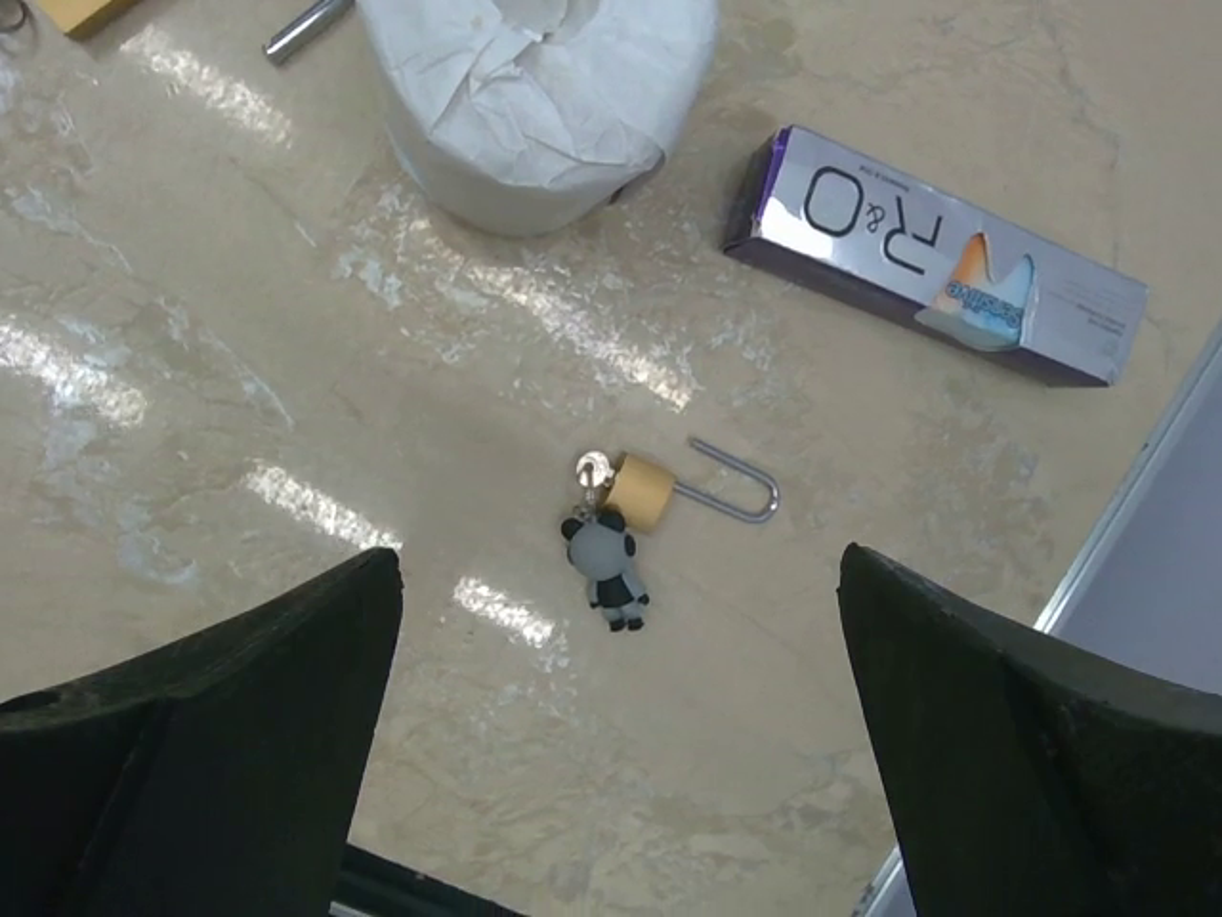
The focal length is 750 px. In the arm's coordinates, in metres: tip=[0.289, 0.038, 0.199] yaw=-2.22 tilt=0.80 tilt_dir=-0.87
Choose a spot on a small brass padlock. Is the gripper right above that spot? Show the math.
Small brass padlock: pixel (650, 493)
Where the gripper would land: (530, 470)
Offset right in the image ≈ 0.051 m
Offset up in the image ≈ -0.011 m
Image right, in the arm's axes = (cos(yaw), sin(yaw)) = (cos(-2.22), sin(-2.22)) = (-0.605, -0.797)
Image up, in the arm's axes = (-sin(yaw), cos(yaw)) = (0.797, -0.605)
Move = offset right · image right + offset up · image up = 0.051 · (-0.605, -0.797) + (-0.011) · (0.797, -0.605) = (-0.040, -0.034) m
Goal = tip + move = (0.289, 0.038) + (-0.040, -0.034) = (0.249, 0.004) m
Distance to move = √((-0.040)² + (-0.034)²) = 0.052 m
Lined up (within 0.02 m)? 0.052 ≥ 0.02, so no
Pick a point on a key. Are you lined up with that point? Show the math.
Key: pixel (592, 467)
Where the gripper would land: (530, 470)
Offset right in the image ≈ 0.028 m
Offset up in the image ≈ 0.001 m
Image right, in the arm's axes = (cos(yaw), sin(yaw)) = (cos(-2.22), sin(-2.22)) = (-0.605, -0.797)
Image up, in the arm's axes = (-sin(yaw), cos(yaw)) = (0.797, -0.605)
Move = offset right · image right + offset up · image up = 0.028 · (-0.605, -0.797) + 0.001 · (0.797, -0.605) = (-0.016, -0.023) m
Goal = tip + move = (0.289, 0.038) + (-0.016, -0.023) = (0.273, 0.015) m
Distance to move = √((-0.016)² + (-0.023)²) = 0.028 m
Lined up (within 0.02 m)? 0.028 ≥ 0.02, so no
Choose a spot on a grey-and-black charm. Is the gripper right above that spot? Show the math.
Grey-and-black charm: pixel (611, 568)
Where the gripper would land: (530, 470)
Offset right in the image ≈ 0.033 m
Offset up in the image ≈ -0.042 m
Image right, in the arm's axes = (cos(yaw), sin(yaw)) = (cos(-2.22), sin(-2.22)) = (-0.605, -0.797)
Image up, in the arm's axes = (-sin(yaw), cos(yaw)) = (0.797, -0.605)
Move = offset right · image right + offset up · image up = 0.033 · (-0.605, -0.797) + (-0.042) · (0.797, -0.605) = (-0.053, -0.001) m
Goal = tip + move = (0.289, 0.038) + (-0.053, -0.001) = (0.236, 0.037) m
Distance to move = √((-0.053)² + (-0.001)²) = 0.053 m
Lined up (within 0.02 m)? 0.053 ≥ 0.02, so no
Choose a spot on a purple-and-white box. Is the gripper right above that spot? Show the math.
Purple-and-white box: pixel (940, 255)
Where the gripper would land: (530, 470)
Offset right in the image ≈ 0.166 m
Offset up in the image ≈ 0.091 m
Image right, in the arm's axes = (cos(yaw), sin(yaw)) = (cos(-2.22), sin(-2.22)) = (-0.605, -0.797)
Image up, in the arm's axes = (-sin(yaw), cos(yaw)) = (0.797, -0.605)
Move = offset right · image right + offset up · image up = 0.166 · (-0.605, -0.797) + 0.091 · (0.797, -0.605) = (-0.028, -0.187) m
Goal = tip + move = (0.289, 0.038) + (-0.028, -0.187) = (0.261, -0.149) m
Distance to move = √((-0.028)² + (-0.187)²) = 0.189 m
Lined up (within 0.02 m)? 0.189 ≥ 0.02, so no
